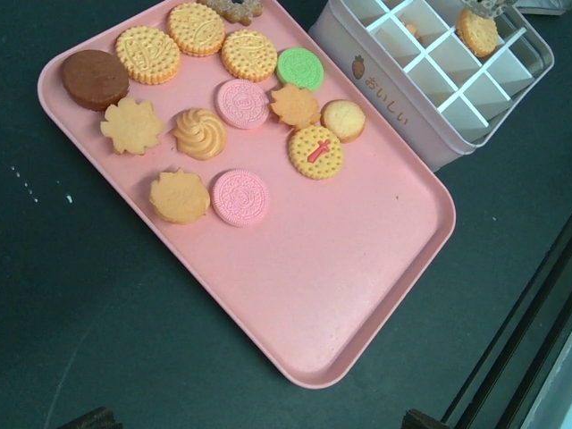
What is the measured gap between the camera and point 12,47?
0.876 feet

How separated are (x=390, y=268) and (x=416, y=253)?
0.031 metres

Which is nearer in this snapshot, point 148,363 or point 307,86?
point 148,363

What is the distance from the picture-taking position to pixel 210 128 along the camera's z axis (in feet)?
0.958

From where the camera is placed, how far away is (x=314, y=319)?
29.2 cm

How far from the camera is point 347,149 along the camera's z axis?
1.133 feet

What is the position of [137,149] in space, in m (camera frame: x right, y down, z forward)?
(-0.104, -0.045, 0.265)

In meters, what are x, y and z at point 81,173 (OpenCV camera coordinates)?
(-0.143, -0.028, 0.261)

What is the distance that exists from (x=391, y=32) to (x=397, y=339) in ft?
0.856

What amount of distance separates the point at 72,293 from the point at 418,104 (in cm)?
29.8

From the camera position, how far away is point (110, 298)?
9.70 inches

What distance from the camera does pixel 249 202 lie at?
0.291 metres

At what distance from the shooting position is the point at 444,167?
15.12 inches

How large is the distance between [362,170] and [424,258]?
0.301 feet

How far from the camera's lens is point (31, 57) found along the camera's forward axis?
0.887 ft

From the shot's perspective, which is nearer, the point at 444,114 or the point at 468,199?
the point at 444,114

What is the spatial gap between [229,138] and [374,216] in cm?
13.7

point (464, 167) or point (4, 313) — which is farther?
point (464, 167)

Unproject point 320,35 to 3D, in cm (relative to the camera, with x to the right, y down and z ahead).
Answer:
(3.1, -16.2, 35.5)

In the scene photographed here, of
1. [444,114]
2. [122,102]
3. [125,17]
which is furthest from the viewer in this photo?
[444,114]

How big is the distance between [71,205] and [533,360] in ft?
1.321

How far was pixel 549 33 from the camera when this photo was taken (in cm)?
51.2

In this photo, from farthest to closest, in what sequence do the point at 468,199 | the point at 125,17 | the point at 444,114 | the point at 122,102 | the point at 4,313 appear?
the point at 468,199 > the point at 444,114 > the point at 125,17 > the point at 122,102 > the point at 4,313
